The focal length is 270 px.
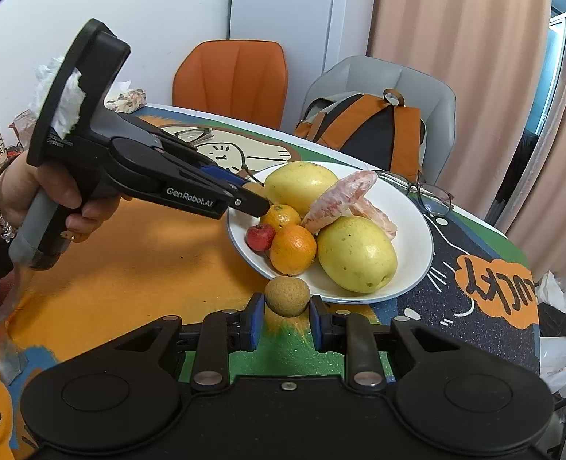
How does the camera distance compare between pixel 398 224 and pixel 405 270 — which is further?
pixel 398 224

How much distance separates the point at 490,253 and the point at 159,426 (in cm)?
40.6

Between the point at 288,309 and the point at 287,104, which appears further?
the point at 287,104

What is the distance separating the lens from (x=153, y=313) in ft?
0.677

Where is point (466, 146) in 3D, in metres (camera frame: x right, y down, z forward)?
(0.946, -0.435, 1.123)

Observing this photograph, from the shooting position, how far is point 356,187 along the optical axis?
0.207m

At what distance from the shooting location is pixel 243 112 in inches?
40.86

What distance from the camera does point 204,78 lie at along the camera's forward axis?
97.3 centimetres

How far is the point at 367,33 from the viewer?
1063 mm

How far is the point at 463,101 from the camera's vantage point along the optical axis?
102.1cm

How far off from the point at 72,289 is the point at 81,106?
7.67 inches

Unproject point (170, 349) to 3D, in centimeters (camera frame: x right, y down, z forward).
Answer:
(-3.5, 3.7, 7.3)

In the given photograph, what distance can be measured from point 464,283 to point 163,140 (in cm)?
33.5

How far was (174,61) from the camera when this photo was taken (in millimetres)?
885

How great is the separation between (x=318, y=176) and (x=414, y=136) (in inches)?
18.23

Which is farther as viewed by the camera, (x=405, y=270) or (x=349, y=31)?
(x=349, y=31)

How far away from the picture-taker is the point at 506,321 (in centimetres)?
21.4

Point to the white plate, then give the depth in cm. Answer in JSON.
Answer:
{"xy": [409, 286], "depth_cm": 19.9}
